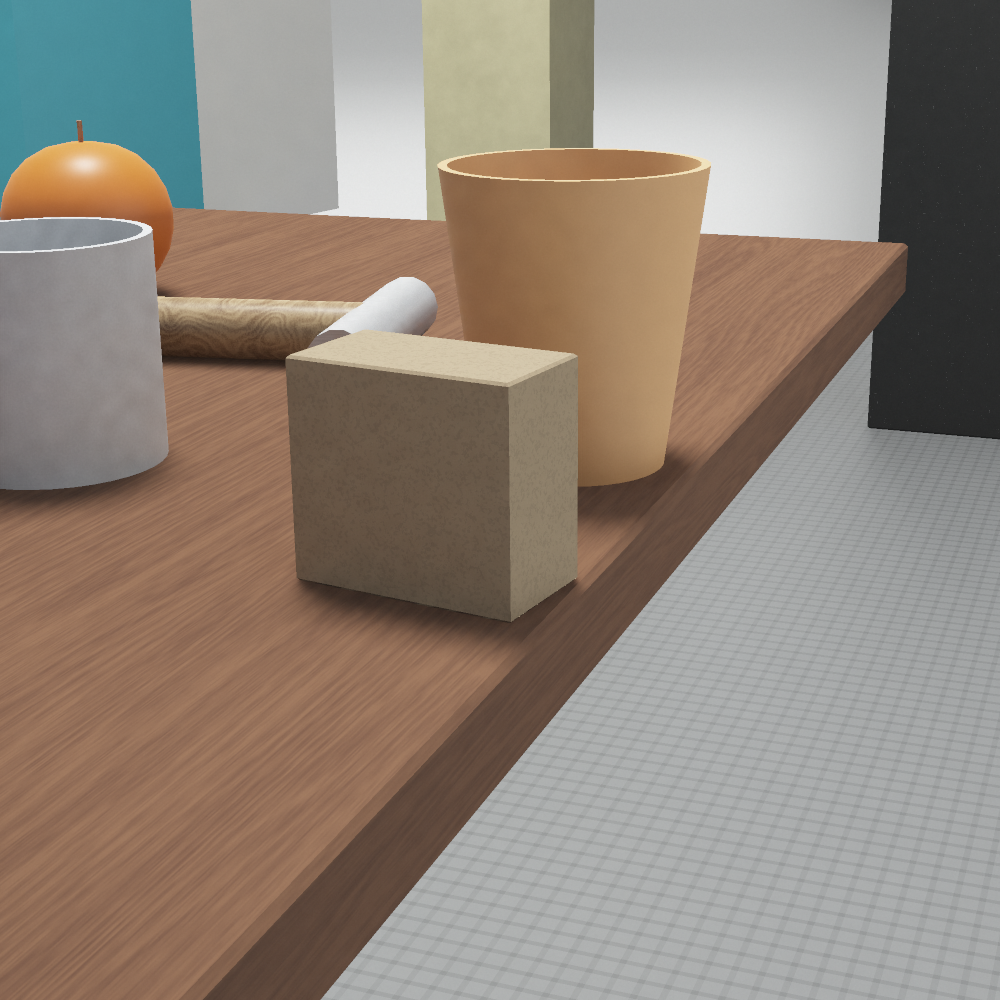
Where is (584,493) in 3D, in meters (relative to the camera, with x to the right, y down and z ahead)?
(0.027, -0.002, 0.536)

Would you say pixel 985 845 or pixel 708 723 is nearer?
pixel 985 845

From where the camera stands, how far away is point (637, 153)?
1.879 ft

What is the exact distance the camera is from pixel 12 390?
535mm

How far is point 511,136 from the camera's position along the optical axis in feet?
9.39

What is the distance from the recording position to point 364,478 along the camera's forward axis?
1.453 feet

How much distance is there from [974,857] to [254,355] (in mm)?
1263

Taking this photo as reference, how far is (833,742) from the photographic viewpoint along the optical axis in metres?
1.99

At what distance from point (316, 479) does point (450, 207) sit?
0.12 m

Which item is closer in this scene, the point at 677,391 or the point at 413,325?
the point at 677,391

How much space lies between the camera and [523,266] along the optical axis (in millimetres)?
515

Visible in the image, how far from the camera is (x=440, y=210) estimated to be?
2.95 m

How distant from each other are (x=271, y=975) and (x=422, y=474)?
0.16 m

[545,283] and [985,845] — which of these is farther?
[985,845]

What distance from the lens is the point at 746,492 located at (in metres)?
2.91

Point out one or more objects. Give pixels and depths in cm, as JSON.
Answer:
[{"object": "mug", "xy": [78, 353], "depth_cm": 53.6}, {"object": "box", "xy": [435, 470], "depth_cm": 43.1}]

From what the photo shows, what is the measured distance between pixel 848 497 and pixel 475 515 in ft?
8.26

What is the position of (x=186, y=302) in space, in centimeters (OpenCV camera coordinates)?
(-13.0, -8.2, 70.8)
